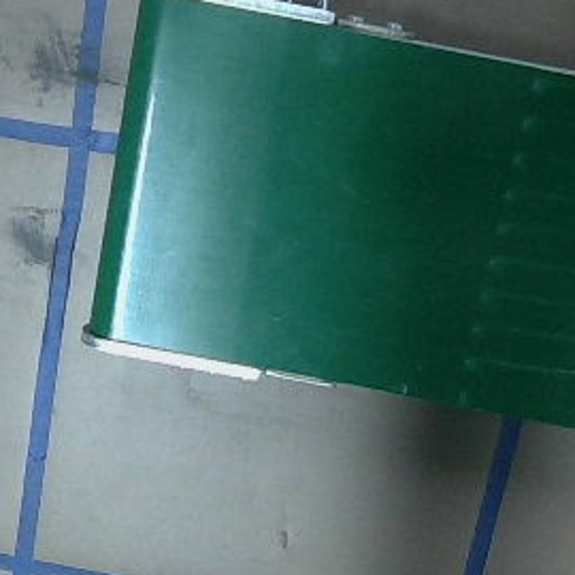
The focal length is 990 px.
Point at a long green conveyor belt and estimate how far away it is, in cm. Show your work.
Location: (358, 209)
Endpoints: (497, 412), (561, 71)
Span in pixels = sqrt((561 - 497)**2 + (412 - 71)**2) = 347 px
Actual span ~ 14.5 cm
Depth = focal length * actual span / span in pixels = 990 * 14.5 / 347 = 41.4 cm
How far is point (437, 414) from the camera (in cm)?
50.5
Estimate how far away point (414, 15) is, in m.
0.461
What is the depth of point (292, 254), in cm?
41.7
